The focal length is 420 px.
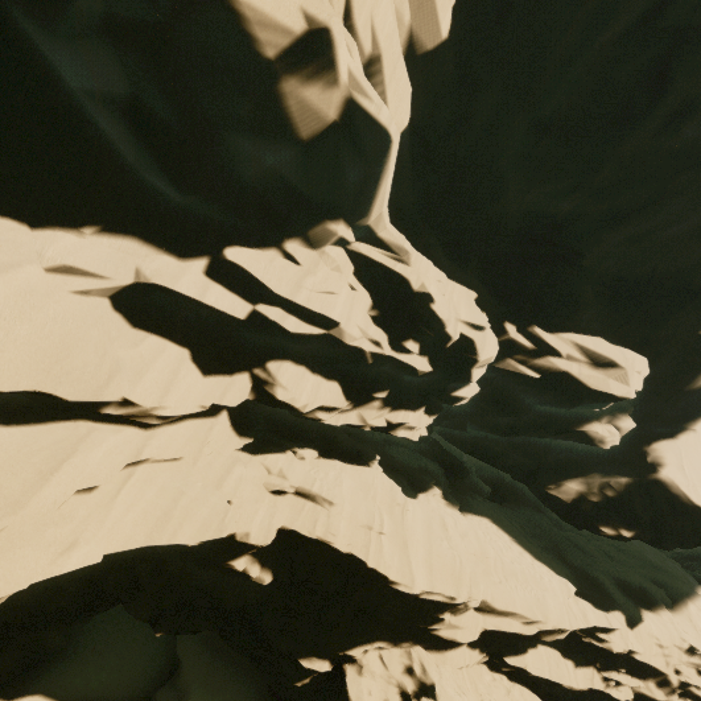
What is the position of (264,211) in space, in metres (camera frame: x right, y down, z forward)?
(-2.12, -3.44, 10.60)

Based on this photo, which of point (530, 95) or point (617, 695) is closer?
point (530, 95)

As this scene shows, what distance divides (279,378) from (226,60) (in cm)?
777

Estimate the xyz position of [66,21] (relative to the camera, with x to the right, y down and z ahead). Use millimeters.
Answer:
(-4441, -5150, 6825)

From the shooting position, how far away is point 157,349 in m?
10.3

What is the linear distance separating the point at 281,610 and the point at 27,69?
53.4 ft

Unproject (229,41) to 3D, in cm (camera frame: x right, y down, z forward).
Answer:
(-187, -477, 665)

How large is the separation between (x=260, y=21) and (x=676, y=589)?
102 feet

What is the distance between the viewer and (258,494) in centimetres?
1322

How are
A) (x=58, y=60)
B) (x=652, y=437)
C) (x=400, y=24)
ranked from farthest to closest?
1. (x=652, y=437)
2. (x=400, y=24)
3. (x=58, y=60)

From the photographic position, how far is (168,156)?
26.8 feet

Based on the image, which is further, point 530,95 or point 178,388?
point 530,95

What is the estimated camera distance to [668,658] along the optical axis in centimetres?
1897

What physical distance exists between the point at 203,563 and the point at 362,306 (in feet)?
29.5

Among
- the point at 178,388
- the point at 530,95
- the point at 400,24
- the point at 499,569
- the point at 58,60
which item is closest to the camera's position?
the point at 58,60

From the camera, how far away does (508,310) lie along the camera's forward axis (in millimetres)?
18718

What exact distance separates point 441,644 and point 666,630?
39.9 ft

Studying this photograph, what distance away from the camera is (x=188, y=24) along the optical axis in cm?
631

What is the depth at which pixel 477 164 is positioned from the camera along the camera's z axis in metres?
17.7

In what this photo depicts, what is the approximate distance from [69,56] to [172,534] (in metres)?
9.05

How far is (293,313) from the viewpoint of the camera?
11.6m

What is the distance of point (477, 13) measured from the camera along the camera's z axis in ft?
44.6

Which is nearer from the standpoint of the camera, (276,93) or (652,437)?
(276,93)
